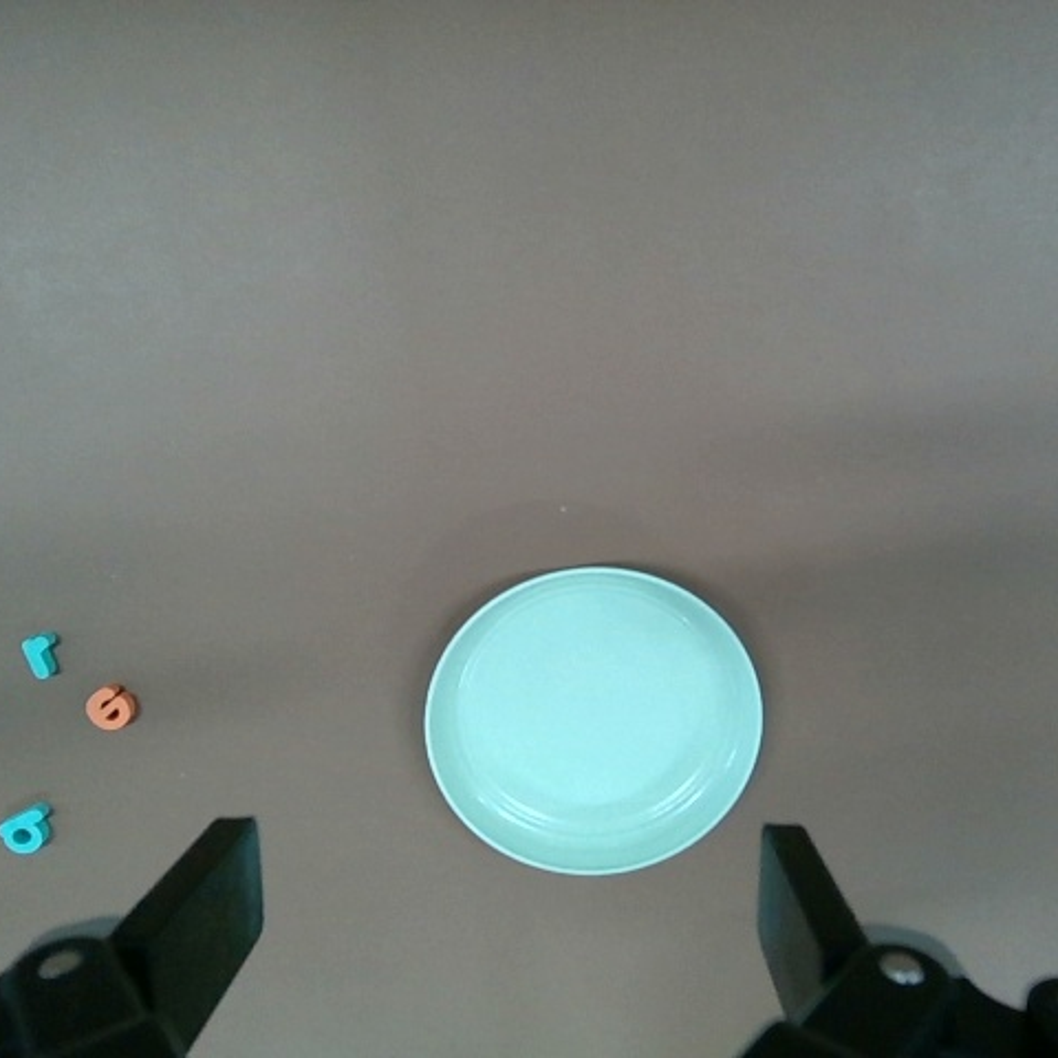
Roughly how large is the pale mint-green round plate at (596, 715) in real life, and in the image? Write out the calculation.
Actual size ≈ 19.7 cm
Edge pixels: (426, 720), (761, 720)
Apparent size = 761 - 426 = 335 px
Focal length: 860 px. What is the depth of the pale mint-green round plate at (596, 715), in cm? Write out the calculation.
Distance from the camera = focal length × actual size / apparent size = 860 × 19.7 / 335 = 50.6 cm
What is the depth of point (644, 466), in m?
0.486
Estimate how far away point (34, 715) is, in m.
0.514
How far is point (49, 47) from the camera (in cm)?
42.6
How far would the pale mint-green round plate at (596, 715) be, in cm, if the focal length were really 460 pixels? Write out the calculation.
Distance from the camera = focal length × actual size / apparent size = 460 × 19.7 / 335 = 27.1 cm
